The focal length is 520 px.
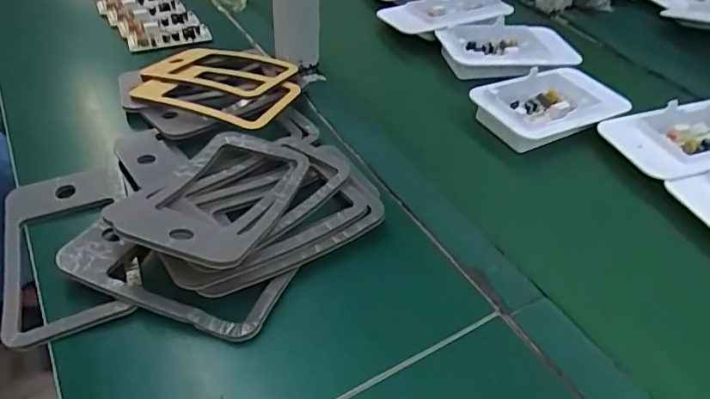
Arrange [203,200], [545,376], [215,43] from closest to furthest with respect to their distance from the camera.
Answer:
[545,376] → [203,200] → [215,43]

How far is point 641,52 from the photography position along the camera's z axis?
908 mm

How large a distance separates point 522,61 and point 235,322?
491mm

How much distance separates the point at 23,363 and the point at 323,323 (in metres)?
1.047

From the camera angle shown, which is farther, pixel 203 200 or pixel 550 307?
pixel 203 200

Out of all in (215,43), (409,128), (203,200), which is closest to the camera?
(203,200)

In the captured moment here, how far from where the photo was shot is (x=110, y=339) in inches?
14.98

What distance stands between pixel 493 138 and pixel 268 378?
1.227ft

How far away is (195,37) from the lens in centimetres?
69.9

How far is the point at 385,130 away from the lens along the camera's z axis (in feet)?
2.048

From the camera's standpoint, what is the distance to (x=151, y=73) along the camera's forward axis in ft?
2.023

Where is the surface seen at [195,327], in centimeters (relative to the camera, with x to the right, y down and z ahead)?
(-11.4, 9.1, 37.5)

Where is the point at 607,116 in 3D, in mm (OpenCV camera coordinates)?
(284, -93, 589)

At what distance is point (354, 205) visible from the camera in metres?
0.450

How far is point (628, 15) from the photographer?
0.888 m

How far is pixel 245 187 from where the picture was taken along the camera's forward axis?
18.61 inches

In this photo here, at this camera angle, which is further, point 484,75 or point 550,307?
point 484,75

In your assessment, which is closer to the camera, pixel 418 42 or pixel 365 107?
pixel 365 107

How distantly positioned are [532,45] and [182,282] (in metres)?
0.526

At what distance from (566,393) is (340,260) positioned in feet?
0.625

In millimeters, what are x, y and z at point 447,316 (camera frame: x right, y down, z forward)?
(70, 88, 396)

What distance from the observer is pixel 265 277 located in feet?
1.308

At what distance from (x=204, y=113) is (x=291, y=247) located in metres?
0.209
